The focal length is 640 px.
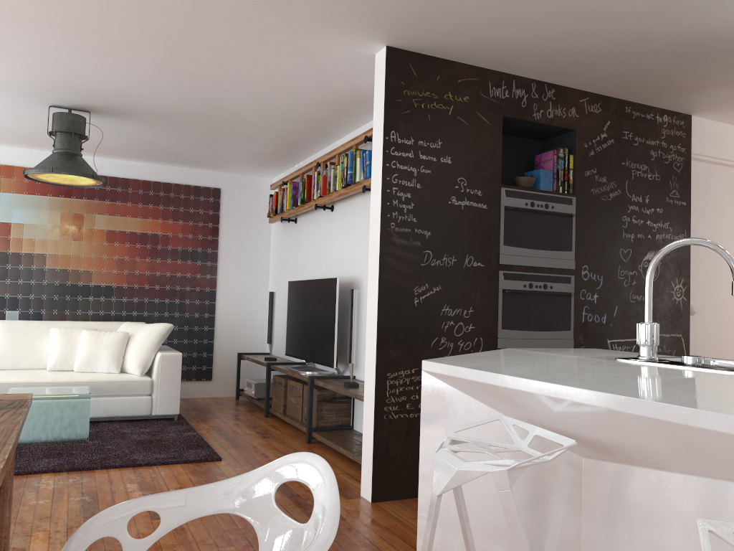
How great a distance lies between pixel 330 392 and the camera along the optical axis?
4.97 meters

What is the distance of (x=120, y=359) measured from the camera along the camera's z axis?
5462mm

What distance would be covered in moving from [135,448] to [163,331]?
4.79ft

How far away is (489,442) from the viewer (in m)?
1.67

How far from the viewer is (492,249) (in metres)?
3.80

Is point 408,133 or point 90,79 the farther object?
point 90,79

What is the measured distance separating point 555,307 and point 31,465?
3.36 meters

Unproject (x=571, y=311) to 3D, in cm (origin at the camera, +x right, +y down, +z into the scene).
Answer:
(130, 23, 403)

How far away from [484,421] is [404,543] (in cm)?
137

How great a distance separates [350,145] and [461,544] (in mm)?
3503

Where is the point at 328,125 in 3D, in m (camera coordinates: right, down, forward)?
(-0.31, -1.21, 5.16)

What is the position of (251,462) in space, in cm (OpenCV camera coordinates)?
(-77, 123, 420)

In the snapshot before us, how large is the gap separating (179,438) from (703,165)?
14.5 feet

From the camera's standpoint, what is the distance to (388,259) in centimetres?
350

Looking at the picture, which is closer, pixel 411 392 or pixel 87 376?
pixel 411 392

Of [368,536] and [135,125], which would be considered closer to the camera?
[368,536]

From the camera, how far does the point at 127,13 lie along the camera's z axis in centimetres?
326

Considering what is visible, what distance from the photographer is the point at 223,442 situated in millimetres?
4782

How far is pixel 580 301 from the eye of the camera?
4.08m

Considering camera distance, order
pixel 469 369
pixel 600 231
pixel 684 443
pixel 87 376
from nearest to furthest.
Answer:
pixel 684 443 < pixel 469 369 < pixel 600 231 < pixel 87 376

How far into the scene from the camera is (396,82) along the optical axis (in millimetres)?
3559

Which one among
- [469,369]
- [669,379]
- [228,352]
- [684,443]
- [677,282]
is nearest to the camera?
[684,443]

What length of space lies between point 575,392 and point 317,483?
66 centimetres
